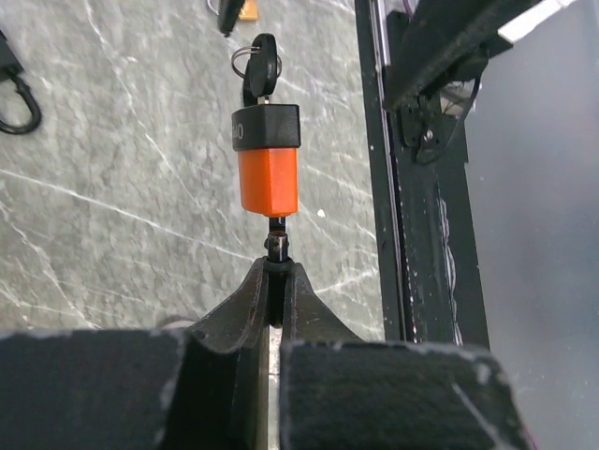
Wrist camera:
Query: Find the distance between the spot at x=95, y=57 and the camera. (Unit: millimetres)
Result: 371
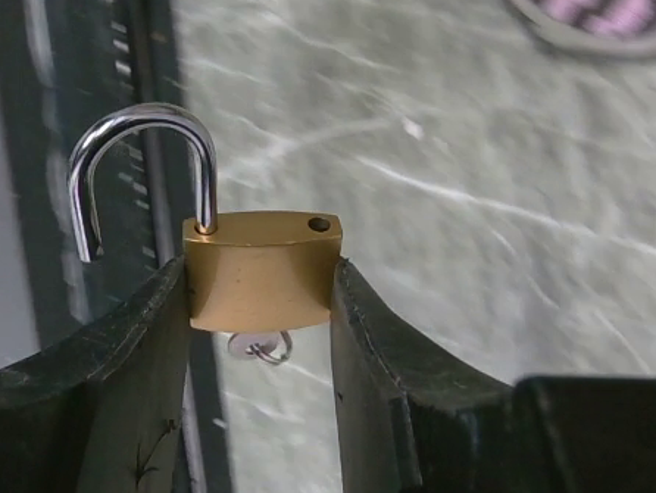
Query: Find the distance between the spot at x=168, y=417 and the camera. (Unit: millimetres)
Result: 109
